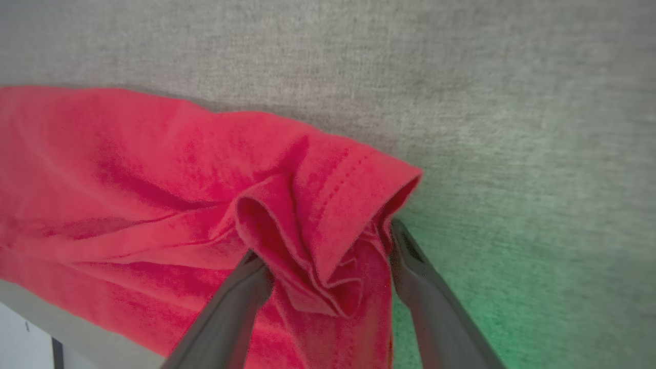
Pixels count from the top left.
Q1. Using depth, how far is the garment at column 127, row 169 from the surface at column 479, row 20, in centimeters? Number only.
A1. 14.9

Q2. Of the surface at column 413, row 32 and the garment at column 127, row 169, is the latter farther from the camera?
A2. yes

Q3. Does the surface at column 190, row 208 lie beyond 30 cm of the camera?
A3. no

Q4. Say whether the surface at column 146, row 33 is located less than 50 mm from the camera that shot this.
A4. no

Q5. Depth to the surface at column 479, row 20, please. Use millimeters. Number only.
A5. 73

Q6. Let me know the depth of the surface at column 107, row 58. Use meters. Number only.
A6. 0.119

